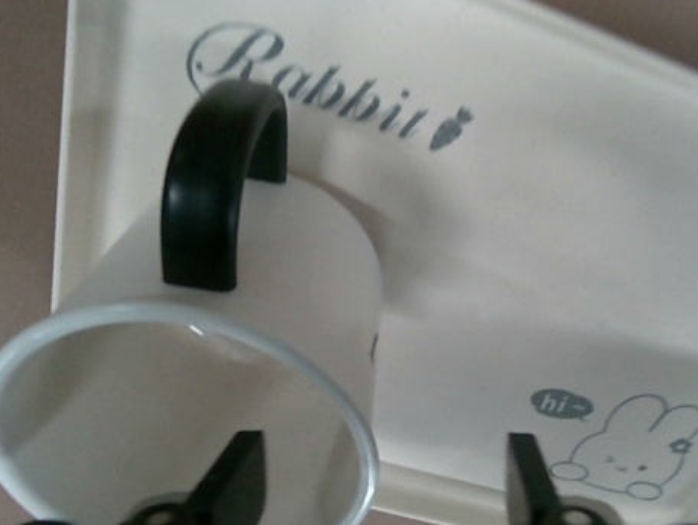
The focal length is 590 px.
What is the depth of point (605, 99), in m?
0.180
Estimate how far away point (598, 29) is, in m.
0.172
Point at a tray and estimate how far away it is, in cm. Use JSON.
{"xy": [645, 267], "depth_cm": 21.2}
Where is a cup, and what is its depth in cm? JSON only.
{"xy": [224, 318], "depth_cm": 12.0}
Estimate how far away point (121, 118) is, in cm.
18.4
